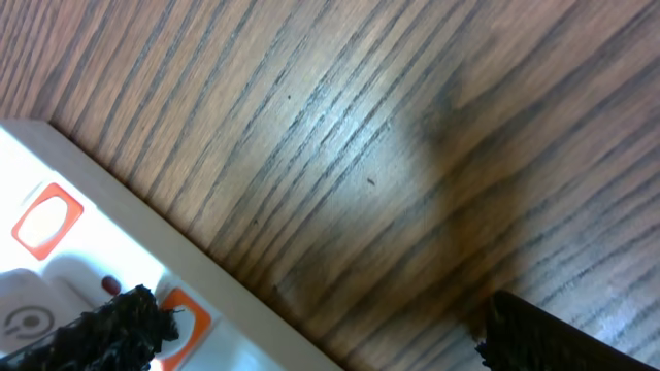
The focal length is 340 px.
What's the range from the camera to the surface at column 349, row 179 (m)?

approximately 0.102 m

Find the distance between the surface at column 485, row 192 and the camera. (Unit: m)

approximately 0.093 m

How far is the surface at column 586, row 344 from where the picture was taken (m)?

approximately 0.063 m

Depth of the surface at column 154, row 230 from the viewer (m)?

approximately 0.112 m

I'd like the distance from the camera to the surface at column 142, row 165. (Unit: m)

approximately 0.120 m

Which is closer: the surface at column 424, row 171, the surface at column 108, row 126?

the surface at column 424, row 171

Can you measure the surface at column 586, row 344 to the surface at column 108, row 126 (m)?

approximately 0.150 m

